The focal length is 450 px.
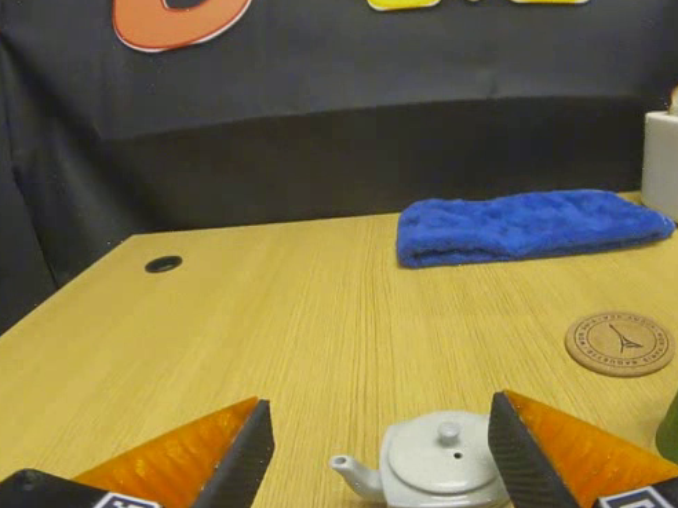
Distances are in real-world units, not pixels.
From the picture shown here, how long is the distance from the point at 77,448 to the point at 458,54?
25.75 inches

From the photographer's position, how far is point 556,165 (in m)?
0.58

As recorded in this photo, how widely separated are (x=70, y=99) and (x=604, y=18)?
33.77 inches

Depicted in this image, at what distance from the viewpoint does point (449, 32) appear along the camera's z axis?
0.53 meters

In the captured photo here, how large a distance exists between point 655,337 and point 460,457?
0.22 metres

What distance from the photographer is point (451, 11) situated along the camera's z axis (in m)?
0.52

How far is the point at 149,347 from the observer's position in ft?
1.18

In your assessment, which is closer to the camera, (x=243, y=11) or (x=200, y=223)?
(x=243, y=11)

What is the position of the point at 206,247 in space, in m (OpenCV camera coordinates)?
(-0.188, -0.009, 0.603)

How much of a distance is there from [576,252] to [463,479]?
14.29 inches

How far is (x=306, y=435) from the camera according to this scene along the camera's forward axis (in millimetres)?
249

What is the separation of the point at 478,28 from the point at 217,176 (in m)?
0.46

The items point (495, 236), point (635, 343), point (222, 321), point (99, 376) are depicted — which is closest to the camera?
point (635, 343)

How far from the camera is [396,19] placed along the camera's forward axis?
0.54m

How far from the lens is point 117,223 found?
698mm

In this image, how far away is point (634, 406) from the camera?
21.3 cm

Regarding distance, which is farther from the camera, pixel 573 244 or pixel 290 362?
pixel 573 244

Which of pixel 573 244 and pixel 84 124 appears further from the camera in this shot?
pixel 84 124

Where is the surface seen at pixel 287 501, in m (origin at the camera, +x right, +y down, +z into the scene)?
(-0.030, 0.149, 0.199)

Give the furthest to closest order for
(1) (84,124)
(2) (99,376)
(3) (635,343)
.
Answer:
(1) (84,124) → (2) (99,376) → (3) (635,343)

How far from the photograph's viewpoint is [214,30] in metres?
0.57

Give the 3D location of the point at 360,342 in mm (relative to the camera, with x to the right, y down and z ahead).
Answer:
(16, 80, 343)

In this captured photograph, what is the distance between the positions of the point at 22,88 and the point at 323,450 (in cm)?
79.7
